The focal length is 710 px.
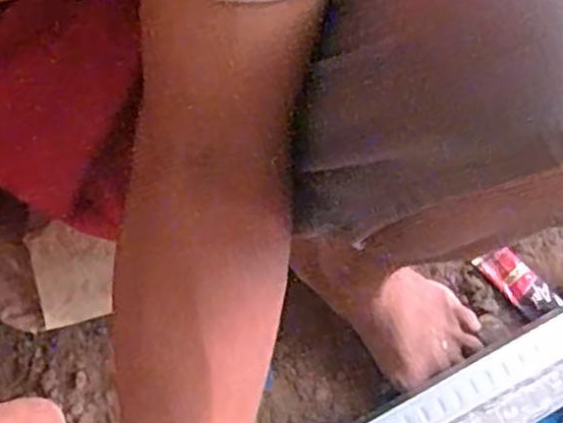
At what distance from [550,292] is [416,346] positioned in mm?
145

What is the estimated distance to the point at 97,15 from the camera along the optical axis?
0.306m

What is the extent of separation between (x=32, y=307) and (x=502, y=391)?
1.250 feet

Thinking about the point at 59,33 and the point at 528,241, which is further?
the point at 528,241

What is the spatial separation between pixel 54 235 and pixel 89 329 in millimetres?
139

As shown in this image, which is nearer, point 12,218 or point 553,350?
point 12,218

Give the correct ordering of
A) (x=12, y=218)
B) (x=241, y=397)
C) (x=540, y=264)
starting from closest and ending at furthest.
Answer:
(x=241, y=397) → (x=12, y=218) → (x=540, y=264)

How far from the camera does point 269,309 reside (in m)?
0.317

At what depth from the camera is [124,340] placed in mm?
327

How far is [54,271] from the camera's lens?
1.724ft

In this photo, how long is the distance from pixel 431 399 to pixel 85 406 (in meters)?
0.297

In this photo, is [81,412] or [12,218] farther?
[81,412]

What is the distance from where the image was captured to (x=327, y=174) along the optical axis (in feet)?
0.964

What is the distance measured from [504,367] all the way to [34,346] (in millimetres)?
405

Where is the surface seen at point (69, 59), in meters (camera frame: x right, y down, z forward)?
(-0.096, -0.069, 0.328)

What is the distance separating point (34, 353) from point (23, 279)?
13.1cm

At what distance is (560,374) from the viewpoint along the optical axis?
1.956 ft

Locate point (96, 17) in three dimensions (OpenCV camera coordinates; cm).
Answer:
(-7.8, -8.2, 30.6)

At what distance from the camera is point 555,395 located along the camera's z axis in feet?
1.943

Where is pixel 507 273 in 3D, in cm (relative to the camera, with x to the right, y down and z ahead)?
(20.9, 5.8, 64.8)

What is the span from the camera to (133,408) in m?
0.324

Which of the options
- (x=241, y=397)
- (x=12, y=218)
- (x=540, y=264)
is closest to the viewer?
(x=241, y=397)

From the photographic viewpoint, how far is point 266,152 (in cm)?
29.8
